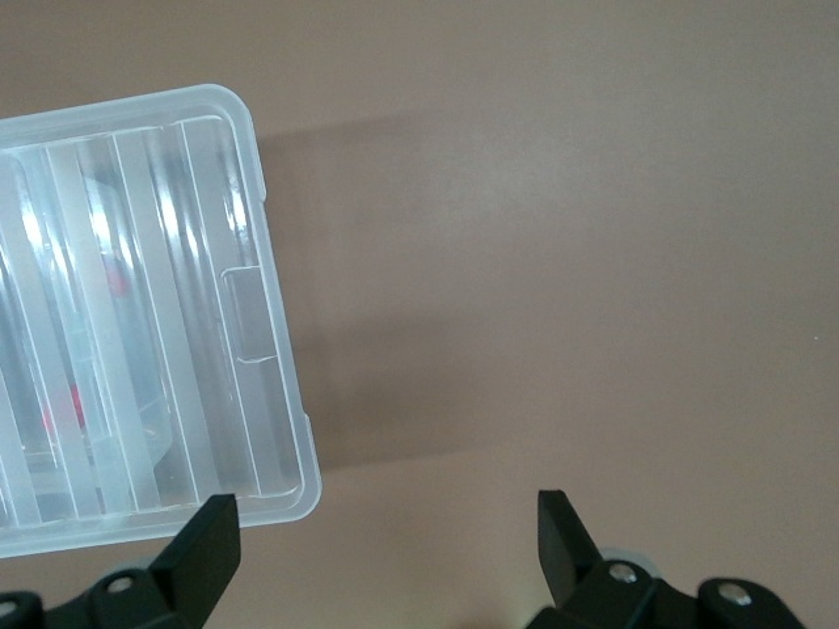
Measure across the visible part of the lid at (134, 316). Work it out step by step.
Real span ≈ 39.7 cm
Edge pixels: (107, 103), (163, 537)
Apparent span = √((163 − 107)² + (537 − 103)²) = 438 px
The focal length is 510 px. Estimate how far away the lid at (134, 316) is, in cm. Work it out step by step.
Depth = focal length × real span ÷ apparent span = 510 × 39.7 ÷ 438 = 46.2 cm
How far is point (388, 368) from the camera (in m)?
0.63
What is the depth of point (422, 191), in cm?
60.0
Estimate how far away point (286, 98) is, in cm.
58.7
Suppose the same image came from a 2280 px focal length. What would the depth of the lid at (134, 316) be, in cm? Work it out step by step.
Depth = focal length × real span ÷ apparent span = 2280 × 39.7 ÷ 438 = 206.7 cm
